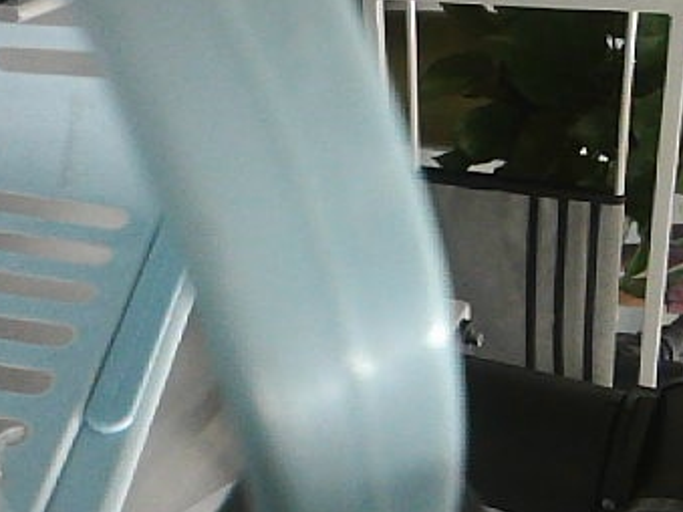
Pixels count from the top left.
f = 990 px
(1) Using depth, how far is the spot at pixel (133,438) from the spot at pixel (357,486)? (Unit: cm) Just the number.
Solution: 22.5
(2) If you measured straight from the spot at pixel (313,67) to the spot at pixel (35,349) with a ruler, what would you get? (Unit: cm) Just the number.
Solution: 25.4
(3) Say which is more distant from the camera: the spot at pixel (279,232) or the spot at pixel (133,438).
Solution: spot at pixel (133,438)
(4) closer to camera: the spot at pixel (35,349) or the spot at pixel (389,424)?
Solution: spot at pixel (389,424)
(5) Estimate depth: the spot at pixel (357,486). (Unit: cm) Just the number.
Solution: 6.5
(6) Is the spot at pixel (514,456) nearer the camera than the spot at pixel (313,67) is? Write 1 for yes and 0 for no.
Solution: 0
